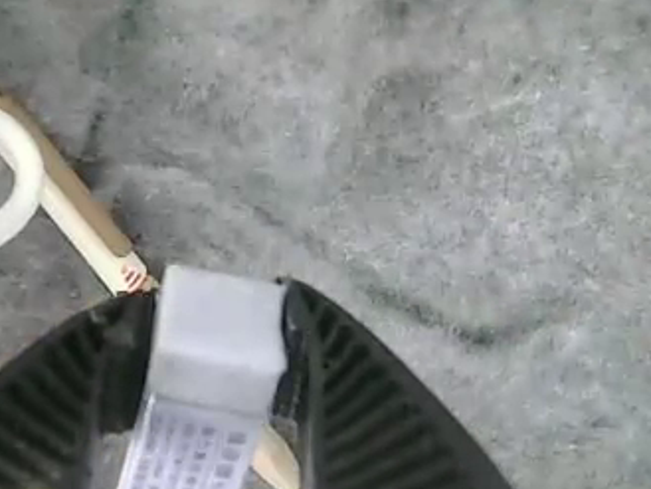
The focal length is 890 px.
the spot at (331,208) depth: 9 in.
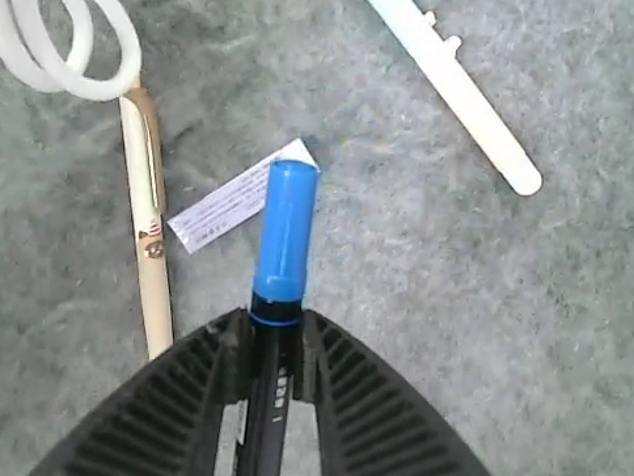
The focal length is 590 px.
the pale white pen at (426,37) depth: 9 in.
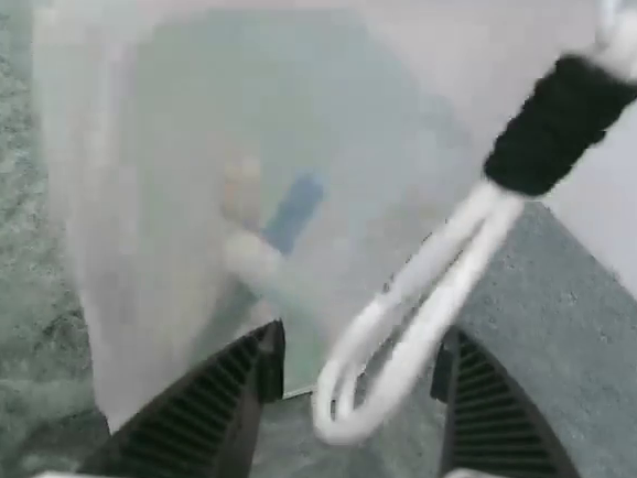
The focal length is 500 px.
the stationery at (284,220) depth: 12 in.
